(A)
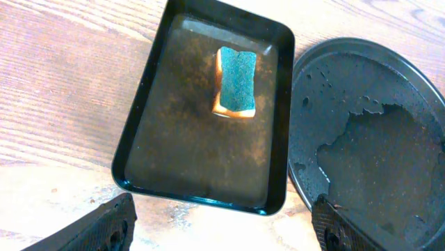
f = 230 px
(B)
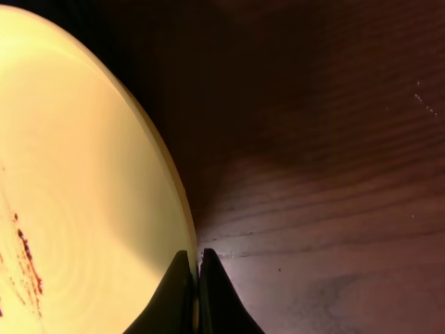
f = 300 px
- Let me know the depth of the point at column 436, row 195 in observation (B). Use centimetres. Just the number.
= 15.2
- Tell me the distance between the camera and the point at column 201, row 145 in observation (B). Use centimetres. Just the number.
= 15.9
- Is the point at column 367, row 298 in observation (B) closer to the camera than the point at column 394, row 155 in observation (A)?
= yep
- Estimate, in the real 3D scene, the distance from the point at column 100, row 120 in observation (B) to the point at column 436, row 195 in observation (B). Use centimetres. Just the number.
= 15.5
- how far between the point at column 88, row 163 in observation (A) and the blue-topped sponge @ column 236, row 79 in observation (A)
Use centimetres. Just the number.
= 19.8
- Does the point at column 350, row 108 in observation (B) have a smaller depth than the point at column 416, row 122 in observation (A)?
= yep
